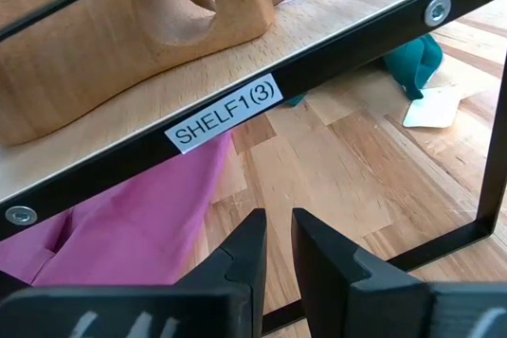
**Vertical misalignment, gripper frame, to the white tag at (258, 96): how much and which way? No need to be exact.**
Up by 45 millimetres

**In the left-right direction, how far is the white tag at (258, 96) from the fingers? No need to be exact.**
Left by 9 millimetres

